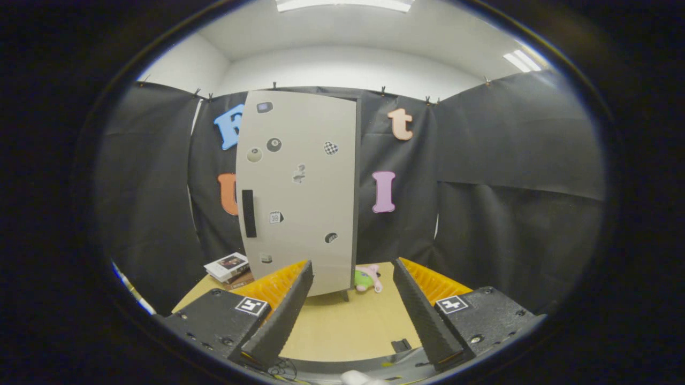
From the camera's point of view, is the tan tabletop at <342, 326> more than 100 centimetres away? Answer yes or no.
No
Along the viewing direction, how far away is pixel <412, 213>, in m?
Roughly 1.219 metres from the viewpoint.
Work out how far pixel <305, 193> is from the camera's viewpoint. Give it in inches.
Roughly 20.2 inches.
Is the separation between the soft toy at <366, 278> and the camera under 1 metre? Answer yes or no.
Yes
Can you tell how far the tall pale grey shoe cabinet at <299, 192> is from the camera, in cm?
The camera is 50.5 centimetres from the tall pale grey shoe cabinet at <299, 192>.
